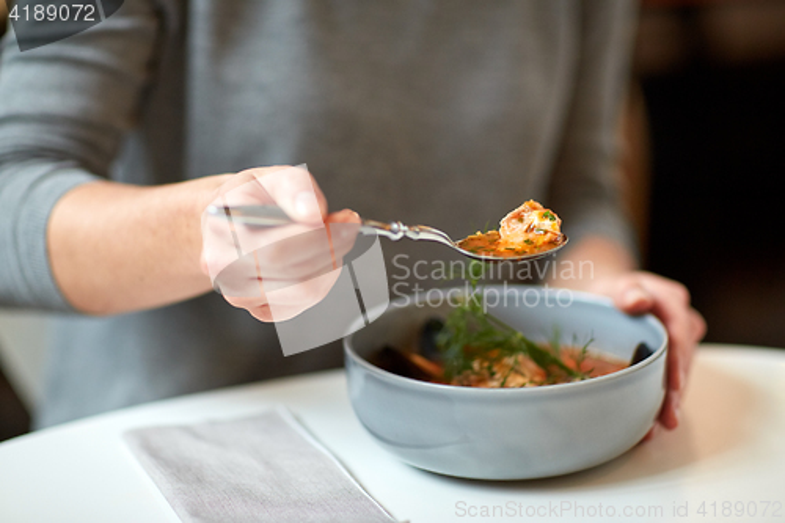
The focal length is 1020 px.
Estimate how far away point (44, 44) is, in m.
0.643
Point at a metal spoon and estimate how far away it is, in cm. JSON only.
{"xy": [368, 228], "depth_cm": 48.8}
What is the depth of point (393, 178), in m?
0.765
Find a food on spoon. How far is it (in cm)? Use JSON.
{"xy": [518, 233], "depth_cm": 53.1}
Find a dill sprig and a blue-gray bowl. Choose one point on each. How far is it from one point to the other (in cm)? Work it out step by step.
Dill sprig: at (492, 338), depth: about 60.0 cm
Blue-gray bowl: at (511, 410), depth: about 49.3 cm
Offset across the image: about 2.7 cm
Depth offset = 60.0 - 49.3 = 10.7 cm
Straight-line distance = sqrt(offset across the image^2 + depth offset^2) = sqrt(2.7^2 + 10.7^2) = 11.0 cm
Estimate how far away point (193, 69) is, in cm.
71.3
